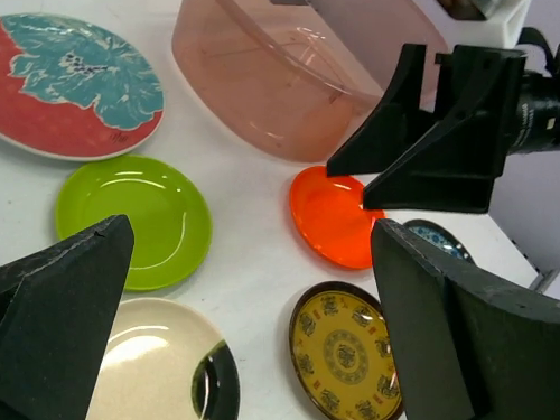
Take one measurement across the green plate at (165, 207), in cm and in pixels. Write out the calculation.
True size ≈ 15.1 cm
Edge pixels: (75, 171), (198, 265)
Apparent size = sqrt((198 - 75)^2 + (265 - 171)^2) = 155 px
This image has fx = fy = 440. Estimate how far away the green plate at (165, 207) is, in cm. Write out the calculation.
Depth = focal length * true size / apparent size = 440 * 15.1 / 155 = 42.9 cm
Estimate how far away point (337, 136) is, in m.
0.547
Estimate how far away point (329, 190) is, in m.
0.597
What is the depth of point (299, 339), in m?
0.445
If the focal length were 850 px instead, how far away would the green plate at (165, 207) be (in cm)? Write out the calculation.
Depth = focal length * true size / apparent size = 850 * 15.1 / 155 = 82.8 cm
